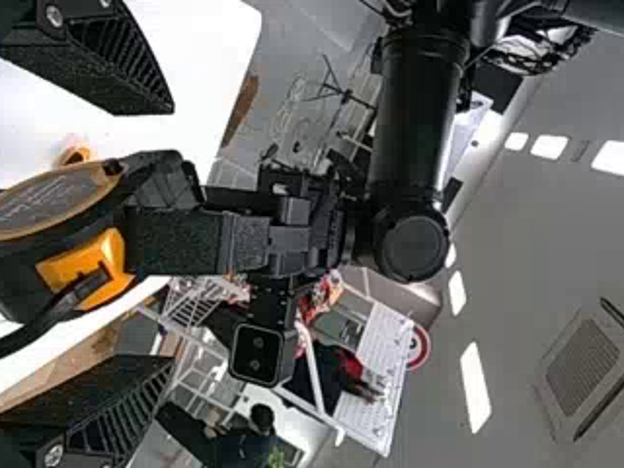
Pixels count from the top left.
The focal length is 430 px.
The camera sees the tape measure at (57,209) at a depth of 16.0 cm.
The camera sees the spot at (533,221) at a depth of 488.4 cm.
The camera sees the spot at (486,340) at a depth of 454.1 cm.
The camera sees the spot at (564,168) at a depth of 473.7 cm.
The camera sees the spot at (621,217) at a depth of 317.8 cm.
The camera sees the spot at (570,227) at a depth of 391.3 cm.
